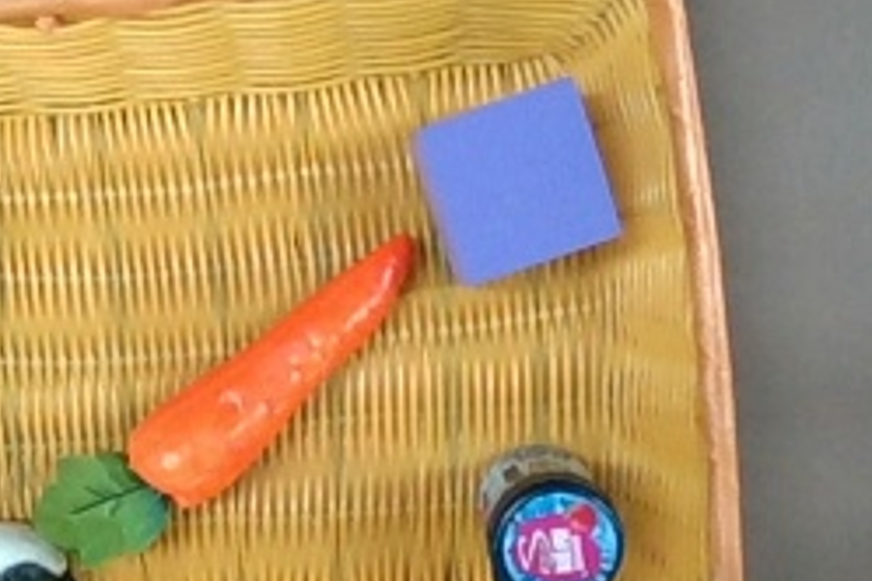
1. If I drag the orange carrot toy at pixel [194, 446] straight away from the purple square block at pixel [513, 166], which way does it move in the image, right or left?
Left.
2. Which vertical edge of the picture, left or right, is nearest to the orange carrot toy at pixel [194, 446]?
Left.
